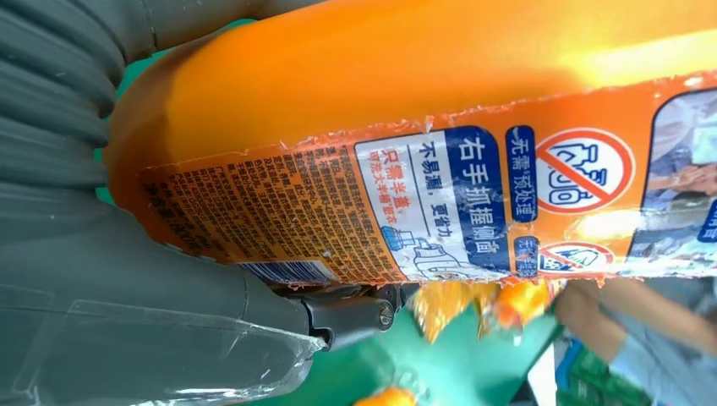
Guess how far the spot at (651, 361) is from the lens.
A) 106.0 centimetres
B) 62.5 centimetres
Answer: B
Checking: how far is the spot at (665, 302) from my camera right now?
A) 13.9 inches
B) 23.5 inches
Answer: B
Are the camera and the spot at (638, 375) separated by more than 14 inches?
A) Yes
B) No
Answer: A
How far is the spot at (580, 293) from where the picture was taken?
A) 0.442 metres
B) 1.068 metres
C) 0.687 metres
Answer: C
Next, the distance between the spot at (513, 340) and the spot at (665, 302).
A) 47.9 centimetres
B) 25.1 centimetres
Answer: B
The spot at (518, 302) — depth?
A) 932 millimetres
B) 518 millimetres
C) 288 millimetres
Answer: B
